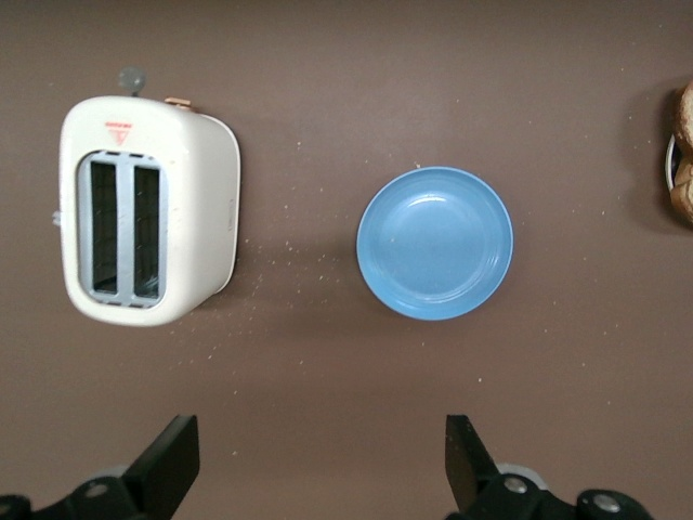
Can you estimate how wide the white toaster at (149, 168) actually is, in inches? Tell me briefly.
The white toaster at (149, 168) is roughly 7.4 in across.
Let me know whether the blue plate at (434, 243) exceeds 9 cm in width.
yes
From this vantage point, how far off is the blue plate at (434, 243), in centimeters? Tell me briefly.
The camera is separated from the blue plate at (434, 243) by 55.4 cm.
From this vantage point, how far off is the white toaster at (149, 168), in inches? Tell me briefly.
Looking through the camera, the white toaster at (149, 168) is about 15.7 in away.
